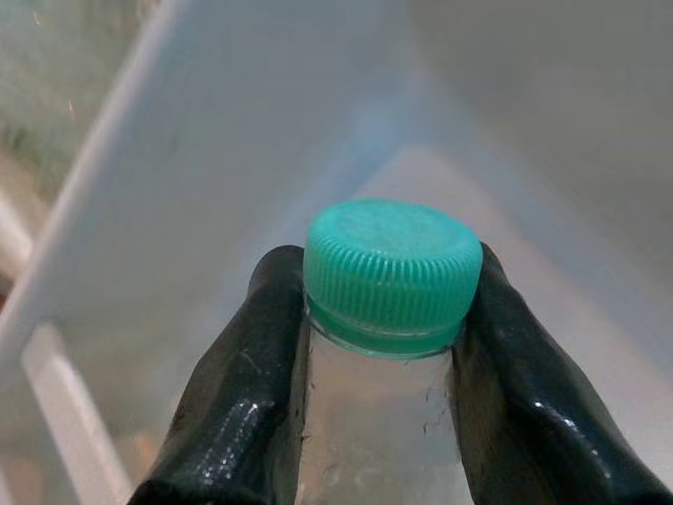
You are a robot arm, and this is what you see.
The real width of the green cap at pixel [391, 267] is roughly three centimetres.
